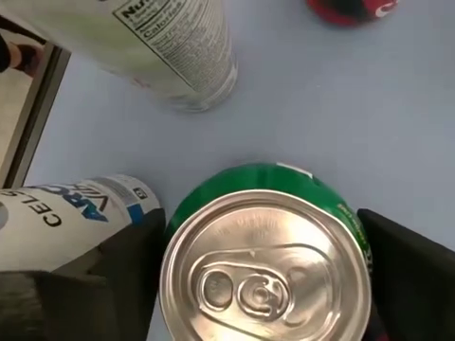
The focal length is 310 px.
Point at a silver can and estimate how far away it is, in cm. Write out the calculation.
Position in the image: (265, 280)
Edge pixels: (163, 265), (367, 265)
Apparent span = 367 - 163 = 204 px
Actual span ≈ 5.4 cm
Depth = focal length · actual span / apparent span = 310 · 5.4 / 204 = 8.2 cm
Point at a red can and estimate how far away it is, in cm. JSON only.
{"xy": [341, 15], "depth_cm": 17.1}
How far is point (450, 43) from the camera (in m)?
0.176
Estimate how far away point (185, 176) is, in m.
0.194
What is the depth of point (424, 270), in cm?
7.3
